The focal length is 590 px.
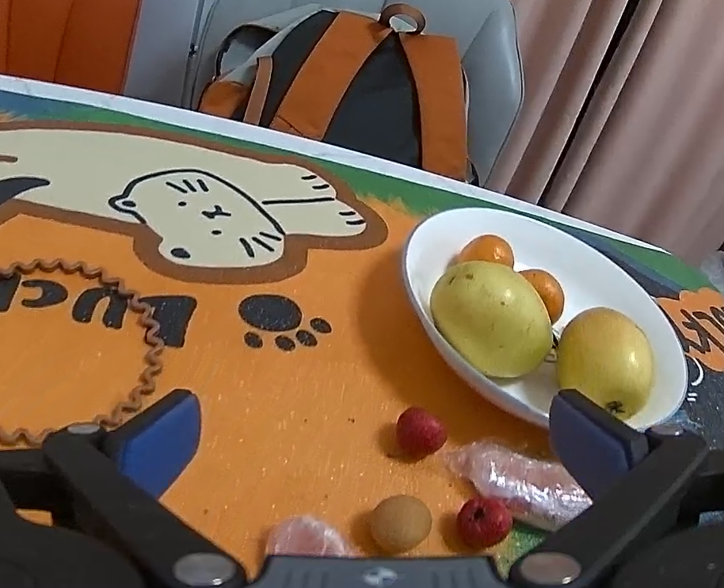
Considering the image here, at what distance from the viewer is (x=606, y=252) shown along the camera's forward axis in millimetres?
539

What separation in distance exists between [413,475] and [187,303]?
0.517 ft

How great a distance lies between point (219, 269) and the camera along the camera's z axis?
0.36 meters

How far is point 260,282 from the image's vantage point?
36.1 centimetres

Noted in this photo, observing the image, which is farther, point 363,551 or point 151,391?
point 151,391

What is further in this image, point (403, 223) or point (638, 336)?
point (403, 223)

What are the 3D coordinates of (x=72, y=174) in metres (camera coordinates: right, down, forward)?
(-0.211, -0.084, 0.386)

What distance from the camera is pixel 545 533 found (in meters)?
0.28

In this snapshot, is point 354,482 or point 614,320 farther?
point 614,320

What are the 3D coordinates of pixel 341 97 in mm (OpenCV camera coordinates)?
(-28, -249, 721)

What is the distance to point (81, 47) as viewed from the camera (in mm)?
858

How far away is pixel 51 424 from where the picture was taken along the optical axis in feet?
0.79

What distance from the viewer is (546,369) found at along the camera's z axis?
1.193 feet

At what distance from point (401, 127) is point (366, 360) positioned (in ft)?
1.55

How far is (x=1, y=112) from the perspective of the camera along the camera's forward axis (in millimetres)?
419

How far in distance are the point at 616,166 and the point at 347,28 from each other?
1244 millimetres

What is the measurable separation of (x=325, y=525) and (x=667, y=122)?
5.848 ft

